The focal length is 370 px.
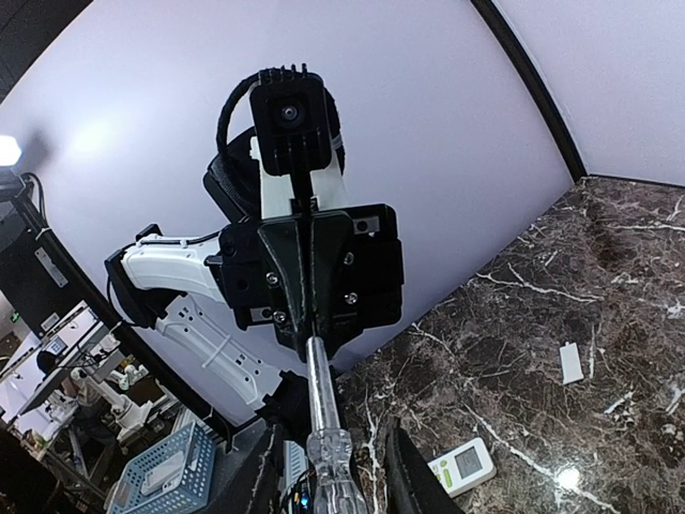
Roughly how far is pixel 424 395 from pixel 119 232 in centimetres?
62.1

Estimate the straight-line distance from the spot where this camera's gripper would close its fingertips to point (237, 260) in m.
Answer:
0.130

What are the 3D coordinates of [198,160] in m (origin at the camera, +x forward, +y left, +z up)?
(0.622, 0.243, 0.177)

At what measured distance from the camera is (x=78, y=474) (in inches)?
86.63

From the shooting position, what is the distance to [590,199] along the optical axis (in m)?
0.597

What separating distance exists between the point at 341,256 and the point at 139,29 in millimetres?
687

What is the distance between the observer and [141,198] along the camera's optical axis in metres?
0.624

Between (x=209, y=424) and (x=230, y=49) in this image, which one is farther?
(x=209, y=424)

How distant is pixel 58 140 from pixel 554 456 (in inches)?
37.05

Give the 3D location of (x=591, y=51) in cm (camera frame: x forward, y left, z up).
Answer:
(46.6, -46.0, 36.4)

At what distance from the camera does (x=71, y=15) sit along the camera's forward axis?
50.6cm

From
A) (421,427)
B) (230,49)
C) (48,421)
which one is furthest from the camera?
(48,421)

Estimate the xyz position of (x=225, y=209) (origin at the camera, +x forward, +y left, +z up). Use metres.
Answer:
(0.289, 0.087, 0.039)

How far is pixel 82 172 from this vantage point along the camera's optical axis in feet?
1.948

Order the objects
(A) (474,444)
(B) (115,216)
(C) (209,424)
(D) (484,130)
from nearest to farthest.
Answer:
(A) (474,444) → (B) (115,216) → (D) (484,130) → (C) (209,424)

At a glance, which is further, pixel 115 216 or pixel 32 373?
pixel 32 373

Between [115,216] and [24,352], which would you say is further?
[24,352]

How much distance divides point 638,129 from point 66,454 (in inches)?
166.97

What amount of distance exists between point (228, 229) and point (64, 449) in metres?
3.860

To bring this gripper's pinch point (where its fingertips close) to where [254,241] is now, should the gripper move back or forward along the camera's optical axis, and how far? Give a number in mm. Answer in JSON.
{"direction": "forward", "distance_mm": 104}

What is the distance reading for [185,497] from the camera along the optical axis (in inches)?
21.94

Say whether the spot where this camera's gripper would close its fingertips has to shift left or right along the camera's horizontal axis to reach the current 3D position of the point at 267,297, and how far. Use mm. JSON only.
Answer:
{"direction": "left", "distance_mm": 38}

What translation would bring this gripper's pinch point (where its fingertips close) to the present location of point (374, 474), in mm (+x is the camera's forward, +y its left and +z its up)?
(350, -58, -247)

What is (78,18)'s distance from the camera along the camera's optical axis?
0.511 metres

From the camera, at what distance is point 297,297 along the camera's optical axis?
5.56 inches

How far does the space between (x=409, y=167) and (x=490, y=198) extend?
7.56 inches

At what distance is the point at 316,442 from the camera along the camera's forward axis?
3.64 inches
